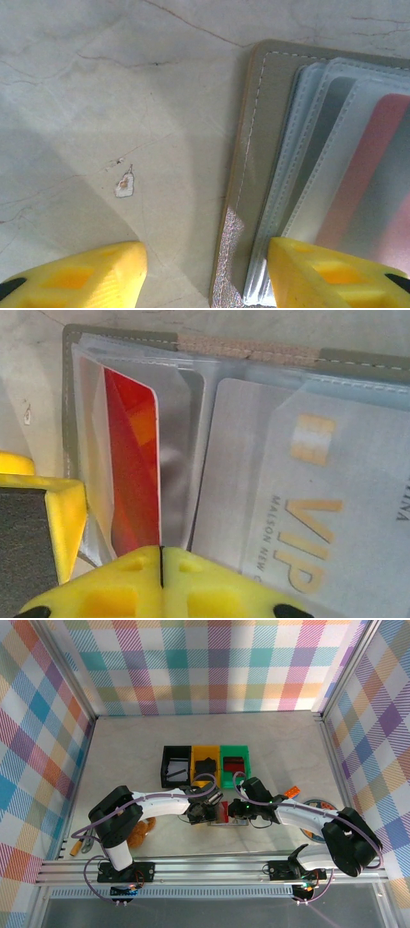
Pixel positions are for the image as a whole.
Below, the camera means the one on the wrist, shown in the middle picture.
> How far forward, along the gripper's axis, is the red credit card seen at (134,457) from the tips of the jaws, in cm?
~2.8 cm
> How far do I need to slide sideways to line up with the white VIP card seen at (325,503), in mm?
Right by 45 mm
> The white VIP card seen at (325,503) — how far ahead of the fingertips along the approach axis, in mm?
~12 mm
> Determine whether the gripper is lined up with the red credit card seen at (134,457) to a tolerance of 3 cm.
Yes
